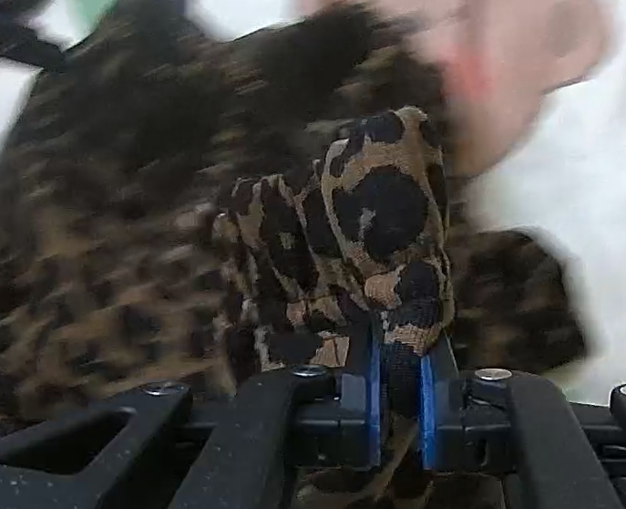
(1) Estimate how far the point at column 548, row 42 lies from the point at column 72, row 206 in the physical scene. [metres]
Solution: About 0.260 metres apart.
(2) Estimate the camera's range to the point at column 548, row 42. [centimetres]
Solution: 34.1 centimetres.
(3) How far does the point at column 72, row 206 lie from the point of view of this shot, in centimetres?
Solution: 30.0 centimetres.
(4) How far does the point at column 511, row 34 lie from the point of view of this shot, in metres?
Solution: 0.346 metres, roughly.
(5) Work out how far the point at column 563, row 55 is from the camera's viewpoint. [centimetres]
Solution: Close to 33.7 centimetres.
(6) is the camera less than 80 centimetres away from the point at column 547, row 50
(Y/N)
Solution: Y
